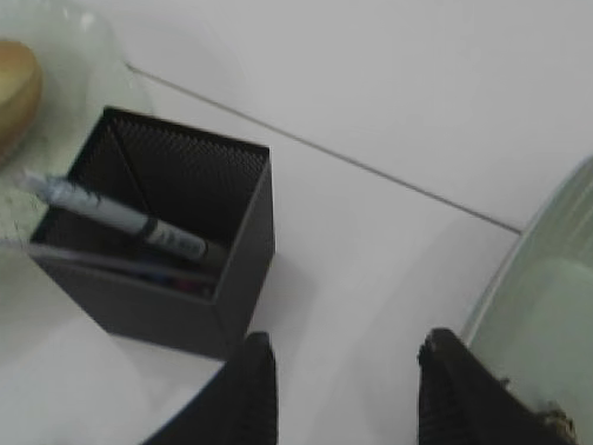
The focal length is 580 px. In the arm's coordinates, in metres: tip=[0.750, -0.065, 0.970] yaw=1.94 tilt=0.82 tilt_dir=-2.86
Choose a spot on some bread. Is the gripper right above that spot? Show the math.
Bread: pixel (8, 78)
Spot straight below the gripper: (305, 417)
Gap right in the picture ≈ -0.164 m
Gap up in the picture ≈ 0.175 m
Picture right, in the arm's axes = (cos(yaw), sin(yaw)) = (cos(1.94), sin(1.94)) = (-0.361, 0.933)
Picture up, in the arm's axes = (-sin(yaw), cos(yaw)) = (-0.933, -0.361)
Move = gap right × picture right + gap up × picture up = -0.164 × (-0.361, 0.933) + 0.175 × (-0.933, -0.361) = (-0.104, -0.216) m
Target = tip + move = (0.750, -0.065) + (-0.104, -0.216) = (0.646, -0.281) m
Distance to move = √((-0.104)² + (-0.216)²) = 0.240 m
Lined up (within 0.02 m)? 0.240 ≥ 0.02, so no
